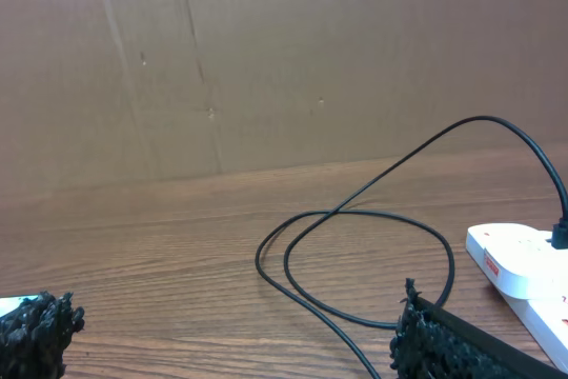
[request] From where this photo was taken, how far away is the socket located at <524, 262>? [cm]
[reply] 26.1
[request] The socket located at <524, 262>, left or right of the fingertips, and how much? [cm] Positive means right.
[reply] +22.1
